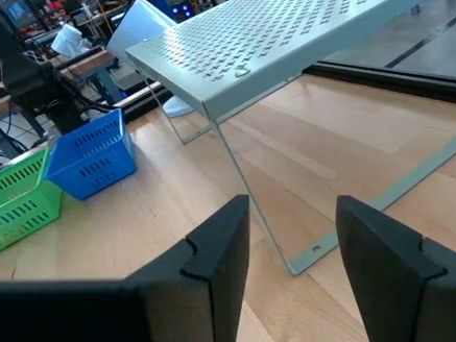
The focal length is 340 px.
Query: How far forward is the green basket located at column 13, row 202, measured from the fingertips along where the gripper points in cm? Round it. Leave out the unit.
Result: 27
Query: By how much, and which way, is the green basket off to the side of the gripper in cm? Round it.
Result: left: 32
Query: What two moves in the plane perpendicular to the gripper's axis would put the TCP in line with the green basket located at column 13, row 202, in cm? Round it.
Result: left: 32, down: 15
